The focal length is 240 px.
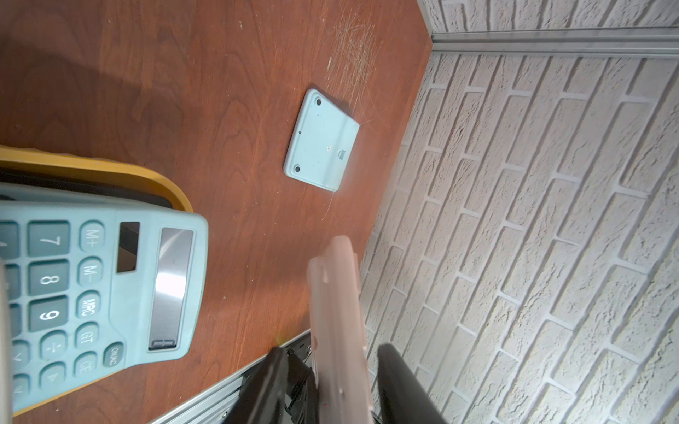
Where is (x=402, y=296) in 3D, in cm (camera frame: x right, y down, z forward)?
(19.6, 21.1, 68.8)

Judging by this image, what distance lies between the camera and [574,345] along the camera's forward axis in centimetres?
48.2

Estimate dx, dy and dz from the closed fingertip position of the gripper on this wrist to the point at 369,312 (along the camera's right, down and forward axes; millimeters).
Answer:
(111, 225, 655)

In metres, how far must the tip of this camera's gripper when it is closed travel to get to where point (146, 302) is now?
0.16

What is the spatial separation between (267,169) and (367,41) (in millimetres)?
268

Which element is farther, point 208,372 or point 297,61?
point 208,372

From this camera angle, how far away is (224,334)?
379mm

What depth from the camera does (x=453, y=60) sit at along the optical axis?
1.990 feet

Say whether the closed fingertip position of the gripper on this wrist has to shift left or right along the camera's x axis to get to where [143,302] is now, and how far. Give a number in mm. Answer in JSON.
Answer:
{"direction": "left", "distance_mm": 139}

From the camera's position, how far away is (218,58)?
23.7 cm

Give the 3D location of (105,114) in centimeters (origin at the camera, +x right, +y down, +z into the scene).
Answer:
(-18.2, -7.8, 18.9)

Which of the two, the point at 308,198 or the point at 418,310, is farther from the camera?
the point at 418,310

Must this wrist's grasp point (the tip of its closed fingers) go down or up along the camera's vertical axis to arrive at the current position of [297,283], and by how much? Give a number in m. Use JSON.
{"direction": "down", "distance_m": 0.075}

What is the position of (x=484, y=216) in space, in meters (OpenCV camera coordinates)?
(0.362, -0.005, 0.572)

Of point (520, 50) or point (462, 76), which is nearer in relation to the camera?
point (520, 50)

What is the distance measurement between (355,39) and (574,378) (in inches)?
29.06

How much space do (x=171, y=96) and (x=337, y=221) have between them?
0.36 m

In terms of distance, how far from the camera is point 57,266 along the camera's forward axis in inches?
5.11

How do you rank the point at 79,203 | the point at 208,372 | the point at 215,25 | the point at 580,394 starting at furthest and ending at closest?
the point at 580,394 > the point at 208,372 > the point at 215,25 > the point at 79,203

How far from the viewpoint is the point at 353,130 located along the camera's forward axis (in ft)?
1.31

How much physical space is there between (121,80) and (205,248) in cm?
14.3

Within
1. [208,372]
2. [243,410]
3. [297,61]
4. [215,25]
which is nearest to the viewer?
[243,410]

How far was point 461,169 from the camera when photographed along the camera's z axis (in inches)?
23.65

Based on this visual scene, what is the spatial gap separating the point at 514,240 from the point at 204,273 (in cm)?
61.9

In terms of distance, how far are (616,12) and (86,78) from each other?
0.74m

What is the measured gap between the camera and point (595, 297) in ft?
1.53

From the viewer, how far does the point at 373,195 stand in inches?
24.18
